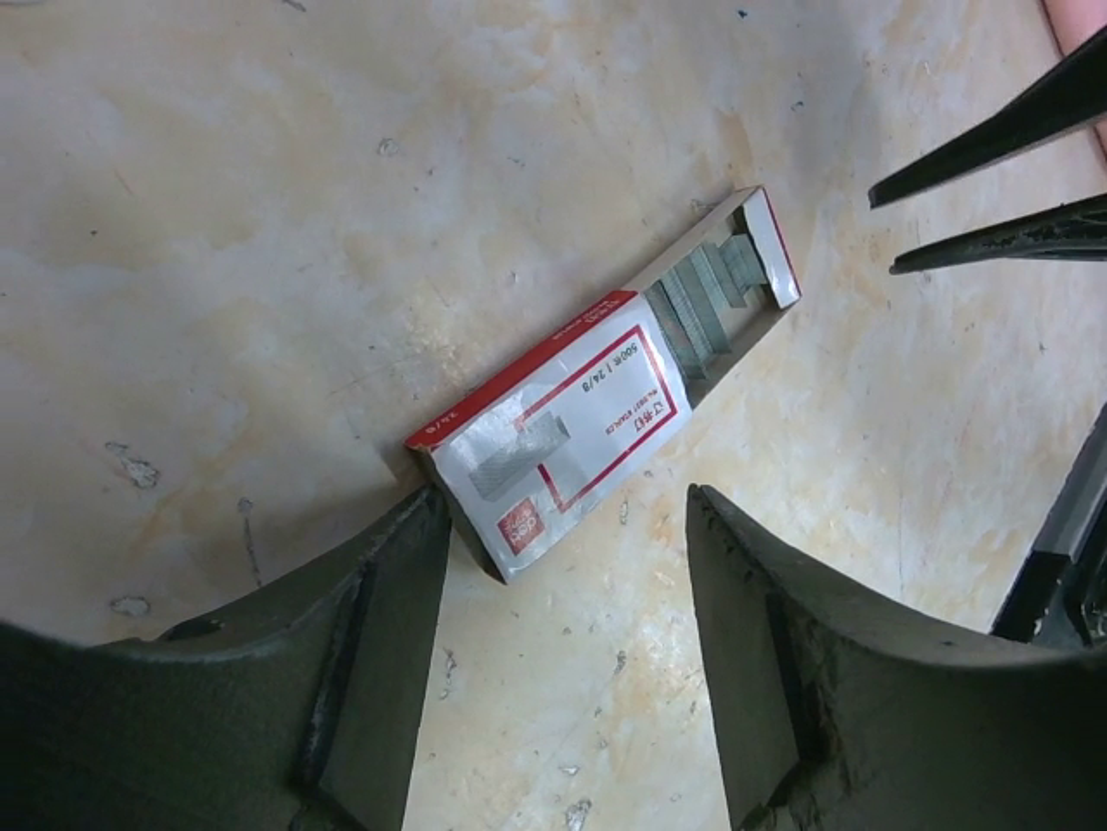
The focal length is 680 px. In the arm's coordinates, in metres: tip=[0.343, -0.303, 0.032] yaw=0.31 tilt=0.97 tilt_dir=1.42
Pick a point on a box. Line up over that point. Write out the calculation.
Box: at (543, 440)
Spot straight below the gripper: (548, 499)
Gap right in the picture ≈ -0.001 m
Gap up in the picture ≈ 0.014 m
Picture right, in the arm's axes = (cos(yaw), sin(yaw)) = (cos(0.31), sin(0.31)) = (0.952, 0.305)
Picture up, in the arm's axes = (-sin(yaw), cos(yaw)) = (-0.305, 0.952)
Move = gap right * picture right + gap up * picture up = -0.001 * (0.952, 0.305) + 0.014 * (-0.305, 0.952) = (-0.005, 0.013) m
Target = tip + move = (0.343, -0.303) + (-0.005, 0.013) = (0.338, -0.290) m
Length of the move = sqrt((-0.005)^2 + 0.013^2) = 0.014 m
Lined up to begin with (within 0.02 m)? 0.014 < 0.02, so yes
